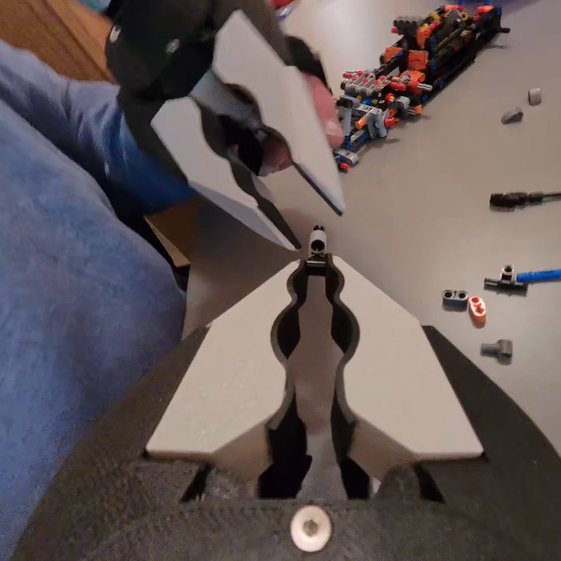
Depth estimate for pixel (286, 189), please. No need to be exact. 36 centimetres.
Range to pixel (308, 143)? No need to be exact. 15 centimetres.
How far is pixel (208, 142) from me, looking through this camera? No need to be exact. 17 centimetres.
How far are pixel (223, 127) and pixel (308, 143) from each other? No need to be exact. 7 centimetres.
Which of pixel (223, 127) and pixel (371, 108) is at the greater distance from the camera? Pixel (371, 108).
